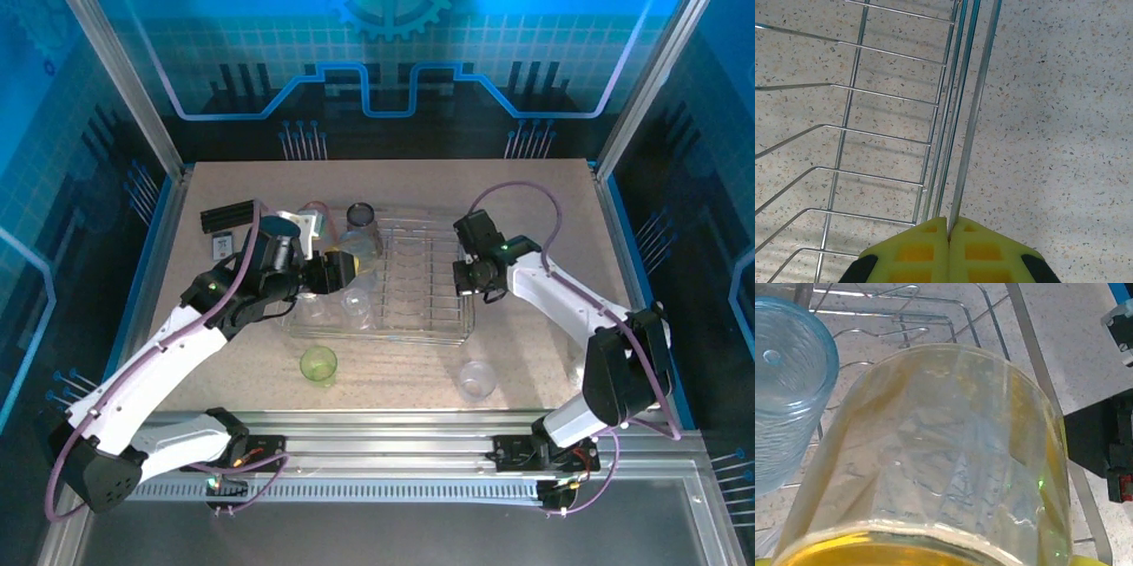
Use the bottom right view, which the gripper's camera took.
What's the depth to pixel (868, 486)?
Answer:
2.8 inches from the camera.
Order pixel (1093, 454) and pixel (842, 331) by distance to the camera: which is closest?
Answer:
Going with pixel (1093, 454).
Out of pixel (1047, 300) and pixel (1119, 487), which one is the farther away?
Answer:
Pixel (1047, 300), it's more distant.
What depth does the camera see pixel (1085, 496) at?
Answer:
Pixel (1085, 496) sits about 19.9 inches away.
